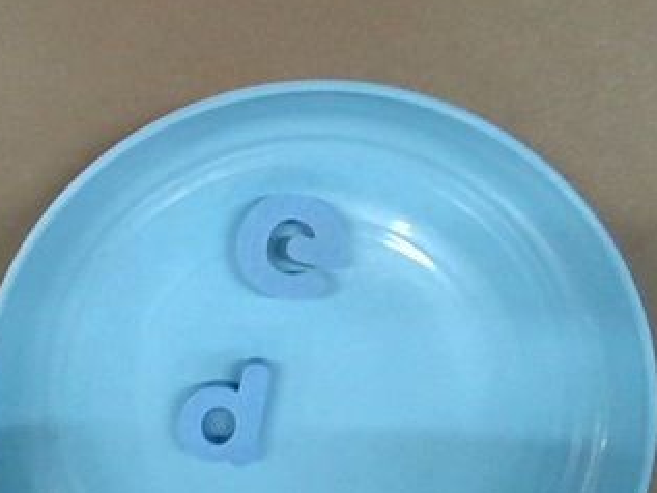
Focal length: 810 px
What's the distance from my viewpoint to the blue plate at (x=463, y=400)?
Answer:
about 25.9cm
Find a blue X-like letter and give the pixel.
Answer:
blue X-like letter not found
